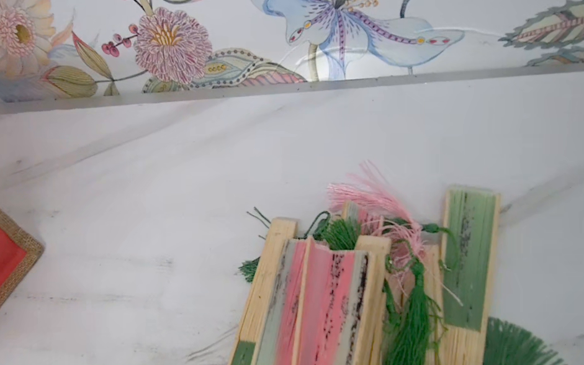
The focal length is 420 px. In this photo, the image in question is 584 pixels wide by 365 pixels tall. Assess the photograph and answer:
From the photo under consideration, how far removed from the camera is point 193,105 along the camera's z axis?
45.9 cm

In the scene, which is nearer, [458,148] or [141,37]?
[458,148]

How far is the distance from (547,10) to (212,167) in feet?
1.037

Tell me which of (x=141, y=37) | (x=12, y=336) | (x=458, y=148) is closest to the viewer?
(x=12, y=336)

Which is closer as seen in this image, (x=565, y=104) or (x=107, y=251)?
(x=107, y=251)

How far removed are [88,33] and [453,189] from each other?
402 millimetres

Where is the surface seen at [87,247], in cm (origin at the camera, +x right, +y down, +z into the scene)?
(-19.2, 5.6, 35.6)

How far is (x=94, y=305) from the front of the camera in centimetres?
32.2

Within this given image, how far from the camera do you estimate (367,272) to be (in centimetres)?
28.5

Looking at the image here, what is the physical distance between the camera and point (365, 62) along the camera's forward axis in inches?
19.06

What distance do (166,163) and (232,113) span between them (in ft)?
0.287

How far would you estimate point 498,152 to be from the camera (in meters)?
0.400

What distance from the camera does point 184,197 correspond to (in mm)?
387

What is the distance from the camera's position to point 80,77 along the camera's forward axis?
0.495 m

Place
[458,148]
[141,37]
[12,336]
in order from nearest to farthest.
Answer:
[12,336], [458,148], [141,37]

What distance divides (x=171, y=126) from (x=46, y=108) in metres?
0.195

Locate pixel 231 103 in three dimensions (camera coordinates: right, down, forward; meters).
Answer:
(-0.070, -0.079, 0.458)

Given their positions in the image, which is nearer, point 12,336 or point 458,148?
point 12,336

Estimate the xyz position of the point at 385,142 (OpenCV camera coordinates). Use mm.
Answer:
(77, -32, 414)

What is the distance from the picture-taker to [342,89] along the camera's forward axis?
18.03 inches

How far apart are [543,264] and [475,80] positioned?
0.178 m

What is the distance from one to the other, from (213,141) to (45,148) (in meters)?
0.199

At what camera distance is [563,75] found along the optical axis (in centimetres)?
44.4
